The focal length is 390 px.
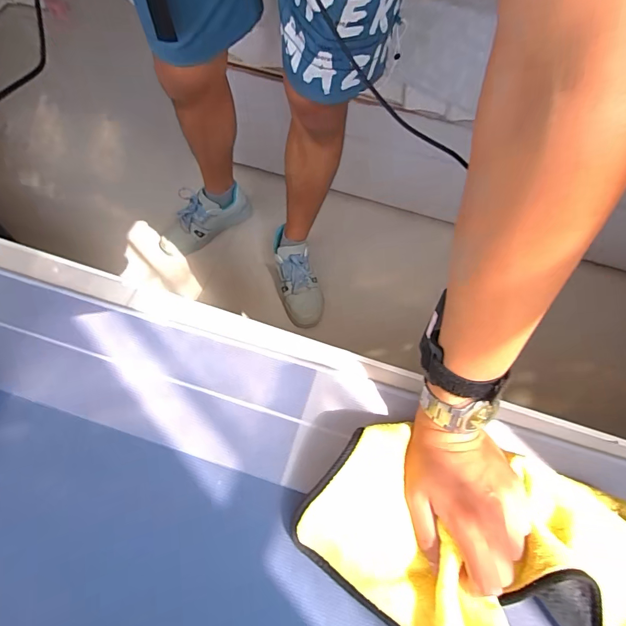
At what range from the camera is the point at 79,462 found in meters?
0.363

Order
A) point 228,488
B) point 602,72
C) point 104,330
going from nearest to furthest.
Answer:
1. point 602,72
2. point 228,488
3. point 104,330

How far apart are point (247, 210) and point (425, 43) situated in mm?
657

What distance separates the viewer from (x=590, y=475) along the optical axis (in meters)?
0.344

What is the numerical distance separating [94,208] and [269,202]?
0.563 meters

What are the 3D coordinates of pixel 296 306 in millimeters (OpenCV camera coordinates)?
(-42, -10, 1037)

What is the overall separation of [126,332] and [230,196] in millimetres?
793

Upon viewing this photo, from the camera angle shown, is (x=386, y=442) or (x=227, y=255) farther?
(x=227, y=255)

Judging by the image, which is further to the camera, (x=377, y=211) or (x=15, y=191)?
(x=15, y=191)

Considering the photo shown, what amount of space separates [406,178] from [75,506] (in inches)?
38.82

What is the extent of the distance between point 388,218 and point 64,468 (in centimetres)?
94.4

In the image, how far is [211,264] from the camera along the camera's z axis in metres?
1.187

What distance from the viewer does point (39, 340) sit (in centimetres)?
41.3

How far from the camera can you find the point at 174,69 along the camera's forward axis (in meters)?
0.700

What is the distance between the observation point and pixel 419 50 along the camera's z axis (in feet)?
2.747

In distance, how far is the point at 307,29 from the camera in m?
0.568

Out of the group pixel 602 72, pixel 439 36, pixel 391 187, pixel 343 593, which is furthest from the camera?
pixel 391 187

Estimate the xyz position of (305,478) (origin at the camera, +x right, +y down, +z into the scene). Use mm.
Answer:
(-6, 155, 349)

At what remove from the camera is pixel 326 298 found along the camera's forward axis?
1.151m

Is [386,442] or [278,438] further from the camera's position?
[278,438]

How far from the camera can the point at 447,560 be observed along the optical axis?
0.282 metres

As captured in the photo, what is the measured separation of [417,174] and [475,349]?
87.8 centimetres

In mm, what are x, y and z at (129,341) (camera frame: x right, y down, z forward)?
(-193, 32, 416)
